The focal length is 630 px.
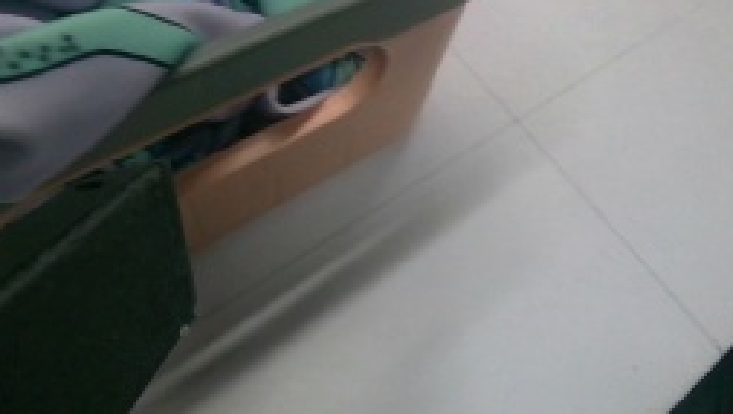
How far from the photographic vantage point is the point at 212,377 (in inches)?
6.72

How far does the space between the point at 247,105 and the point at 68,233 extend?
80 millimetres

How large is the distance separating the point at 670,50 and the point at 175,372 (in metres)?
0.217

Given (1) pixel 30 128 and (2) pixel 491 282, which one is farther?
(2) pixel 491 282

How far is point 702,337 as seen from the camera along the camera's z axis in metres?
0.188

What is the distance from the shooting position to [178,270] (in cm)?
8.7

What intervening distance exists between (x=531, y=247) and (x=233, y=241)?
0.092 m

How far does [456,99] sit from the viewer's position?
0.725 ft

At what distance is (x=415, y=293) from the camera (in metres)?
0.187

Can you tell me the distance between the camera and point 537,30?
240 millimetres

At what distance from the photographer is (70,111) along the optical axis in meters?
0.096

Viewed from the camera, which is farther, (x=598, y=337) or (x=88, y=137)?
(x=598, y=337)

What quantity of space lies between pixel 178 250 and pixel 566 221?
0.485ft

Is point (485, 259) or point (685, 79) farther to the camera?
point (685, 79)

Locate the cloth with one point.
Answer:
(47, 13)

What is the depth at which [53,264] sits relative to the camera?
0.066 m

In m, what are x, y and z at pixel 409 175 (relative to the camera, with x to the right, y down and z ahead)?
(0.015, -0.010, 0.205)

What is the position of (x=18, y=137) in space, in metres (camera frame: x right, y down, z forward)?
(-0.046, -0.009, 0.092)
